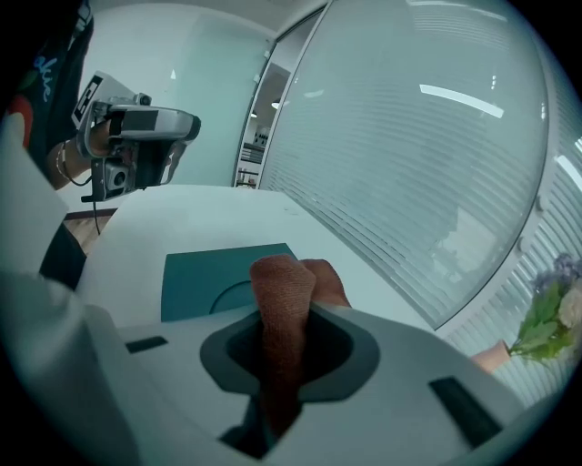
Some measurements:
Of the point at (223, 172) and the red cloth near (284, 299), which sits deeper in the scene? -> The point at (223, 172).
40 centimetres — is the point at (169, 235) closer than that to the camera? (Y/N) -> Y.
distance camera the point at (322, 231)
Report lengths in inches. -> 17.3 inches.
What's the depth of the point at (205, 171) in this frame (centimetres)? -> 138.7 centimetres.
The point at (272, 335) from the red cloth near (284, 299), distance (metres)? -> 0.026 metres.
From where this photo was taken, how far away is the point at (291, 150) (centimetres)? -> 63.1 centimetres.
